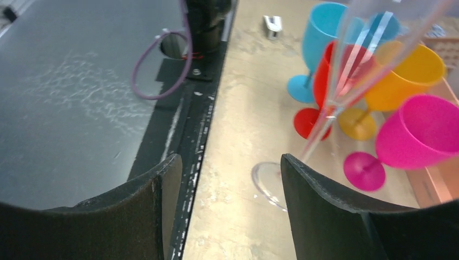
**Question:** In image terms, is the magenta cup at [415, 119] left of the end effector? Answer yes or no.
**Answer:** No.

**Question:** Would moving the gripper 24 cm in its pointing direction leave it still before the magenta cup at [415, 119]? Answer yes or no.
**Answer:** No.

**Question:** For alignment with the yellow cup at [418, 73], is a left correction of the hand required? Answer yes or no.
**Answer:** No.

**Question:** How far in front of the end effector tip, along its axis, is the yellow cup at [418, 73]?
**Answer:** ~20.5 cm.

